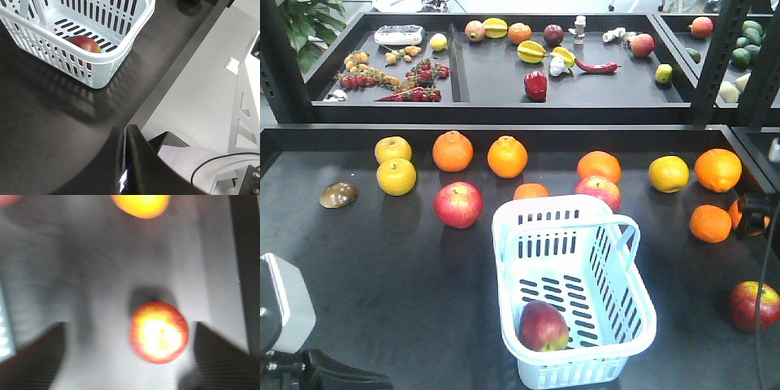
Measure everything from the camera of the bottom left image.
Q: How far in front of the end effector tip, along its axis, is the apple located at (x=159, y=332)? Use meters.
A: Something like 0.072 m.
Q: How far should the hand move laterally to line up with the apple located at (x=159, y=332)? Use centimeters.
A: Best guess: 3.2 cm to the right.
